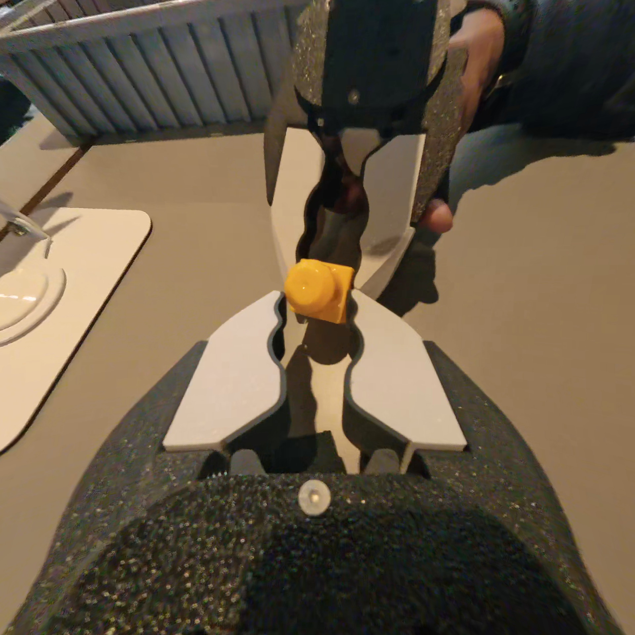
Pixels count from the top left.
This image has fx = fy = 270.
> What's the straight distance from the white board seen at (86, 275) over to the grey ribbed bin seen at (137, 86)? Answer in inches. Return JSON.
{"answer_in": 9.3}
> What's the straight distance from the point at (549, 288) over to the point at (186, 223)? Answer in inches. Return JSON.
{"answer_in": 11.6}
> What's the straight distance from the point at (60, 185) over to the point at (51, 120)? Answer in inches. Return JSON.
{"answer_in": 5.0}
